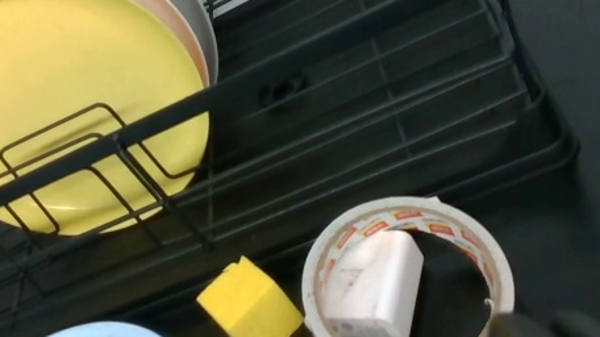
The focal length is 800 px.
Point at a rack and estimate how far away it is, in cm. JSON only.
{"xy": [378, 73], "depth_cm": 54.6}
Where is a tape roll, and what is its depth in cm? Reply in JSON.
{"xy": [399, 212], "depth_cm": 40.0}
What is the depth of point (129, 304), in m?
0.505
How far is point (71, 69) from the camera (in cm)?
50.5
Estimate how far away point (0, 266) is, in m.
0.600
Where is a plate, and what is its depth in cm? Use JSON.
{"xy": [21, 50], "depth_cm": 49.7}
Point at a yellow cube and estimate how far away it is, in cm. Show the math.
Pixel: (244, 298)
Edge pixels: (228, 333), (276, 284)
Size in the image = sqrt((276 - 228)^2 + (333 - 284)^2) = 69 px
Physical size ≈ 3.5 cm
Distance from the camera = focal length * physical size / size in the image = 800 * 3.5 / 69 = 40.6 cm
